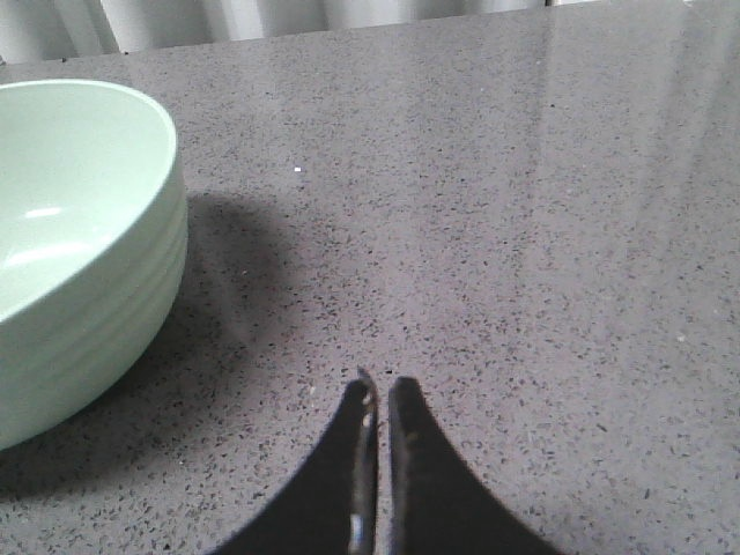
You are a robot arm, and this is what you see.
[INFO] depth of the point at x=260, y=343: 0.274 m.
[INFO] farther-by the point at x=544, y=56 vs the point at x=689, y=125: 0.100 m.
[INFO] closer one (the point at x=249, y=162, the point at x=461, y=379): The point at x=461, y=379.
